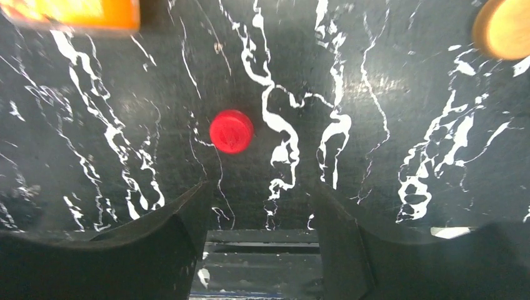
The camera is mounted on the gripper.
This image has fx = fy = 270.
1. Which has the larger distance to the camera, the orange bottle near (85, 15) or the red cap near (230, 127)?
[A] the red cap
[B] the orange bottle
A
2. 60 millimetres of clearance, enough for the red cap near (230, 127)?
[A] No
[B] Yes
B
